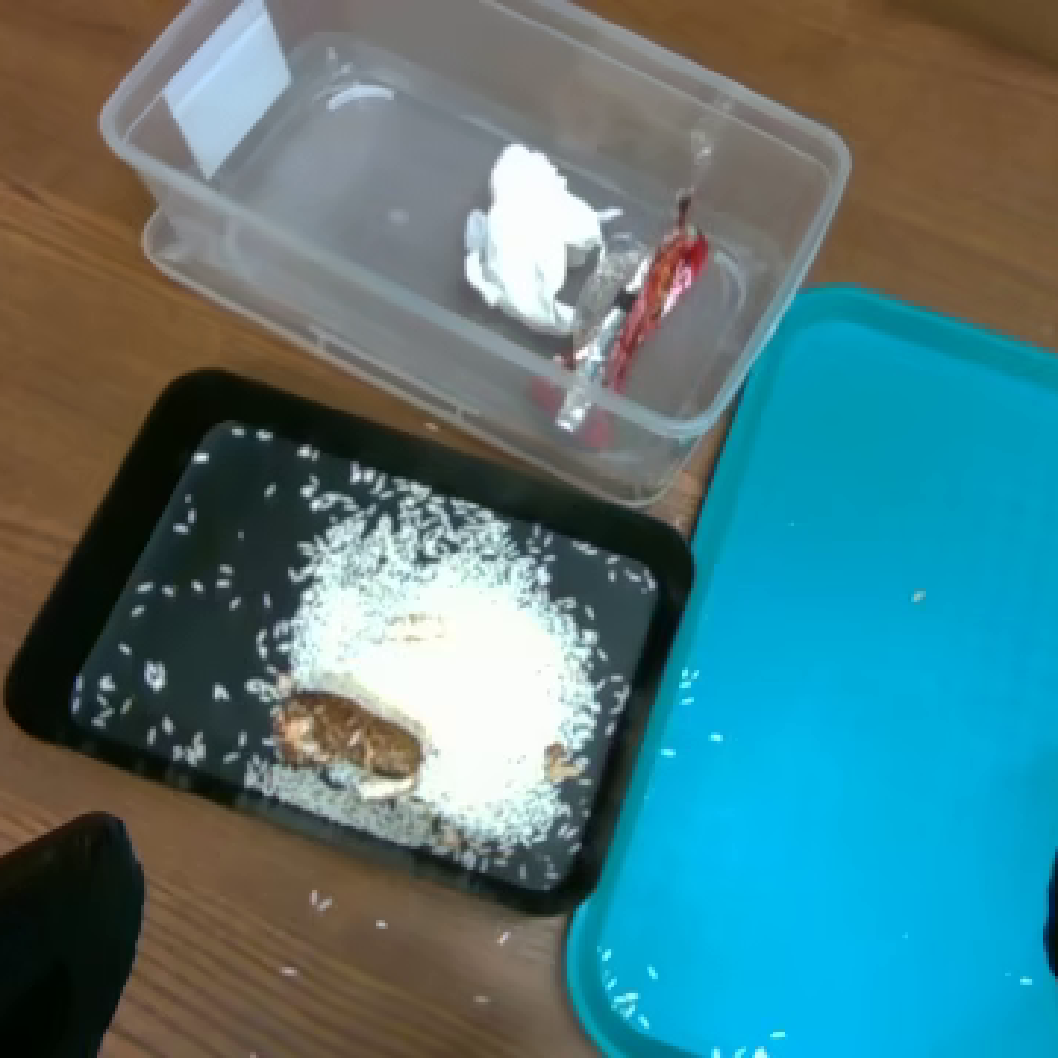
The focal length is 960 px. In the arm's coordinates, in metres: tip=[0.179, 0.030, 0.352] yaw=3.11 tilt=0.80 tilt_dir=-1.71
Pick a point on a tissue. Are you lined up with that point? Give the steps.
Tissue: at (533, 227)
Where the gripper would land if it went straight down: (508, 867)
Error right in the image ≈ 0.000 m
Error up in the image ≈ 0.312 m
Image right, in the arm's axes = (cos(yaw), sin(yaw)) = (cos(3.11), sin(3.11)) = (-1.000, 0.032)
Image up, in the arm's axes = (-sin(yaw), cos(yaw)) = (-0.032, -1.000)
Move = error right * image right + error up * image up = 0.000 * (-1.000, 0.032) + 0.312 * (-0.032, -1.000) = (-0.010, -0.312) m
New position = tip + move = (0.179, 0.030) + (-0.010, -0.312) = (0.169, -0.282) m
Length of the move = sqrt((-0.010)^2 + (-0.312)^2) = 0.312 m
Lined up (within 0.02 m)? 0.312 >= 0.02, so no
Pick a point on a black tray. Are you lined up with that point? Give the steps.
Black tray: at (124, 601)
Where the gripper would land if it went straight down: (508, 867)
Error right in the image ≈ -0.185 m
Error up in the image ≈ 0.118 m
Image right, in the arm's axes = (cos(yaw), sin(yaw)) = (cos(3.11), sin(3.11)) = (-1.000, 0.032)
Image up, in the arm's axes = (-sin(yaw), cos(yaw)) = (-0.032, -1.000)
Move = error right * image right + error up * image up = -0.185 * (-1.000, 0.032) + 0.118 * (-0.032, -1.000) = (0.181, -0.124) m
New position = tip + move = (0.179, 0.030) + (0.181, -0.124) = (0.360, -0.094) m
Length of the move = sqrt(0.181^2 + (-0.124)^2) = 0.219 m
Lined up (within 0.02 m)? 0.219 >= 0.02, so no
